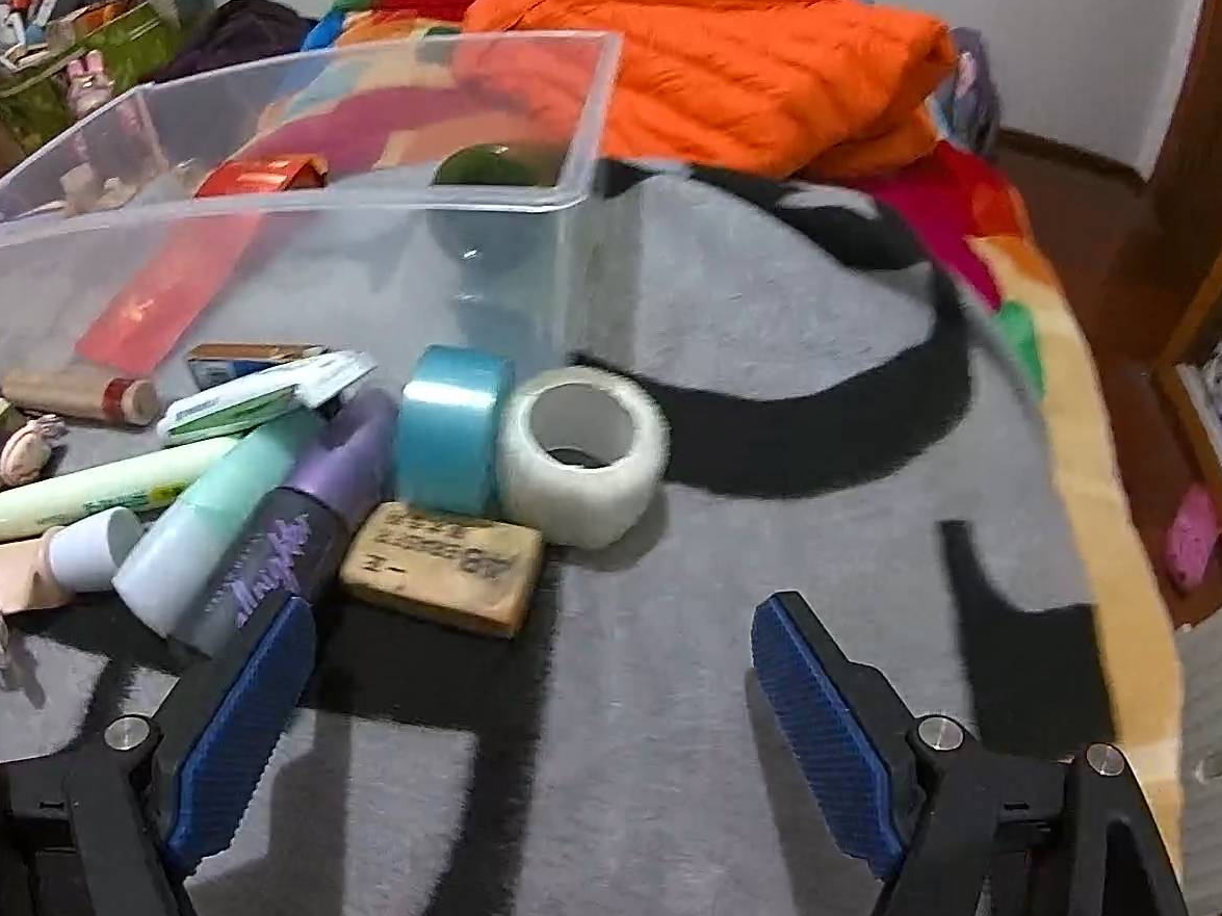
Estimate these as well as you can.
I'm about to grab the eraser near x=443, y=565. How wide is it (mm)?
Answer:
24 mm
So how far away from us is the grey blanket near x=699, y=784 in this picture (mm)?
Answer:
111 mm
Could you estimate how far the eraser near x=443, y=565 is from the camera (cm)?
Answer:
13.6 cm
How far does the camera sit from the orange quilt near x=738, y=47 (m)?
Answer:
0.427 m
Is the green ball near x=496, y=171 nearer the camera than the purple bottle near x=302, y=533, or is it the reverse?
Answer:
the purple bottle
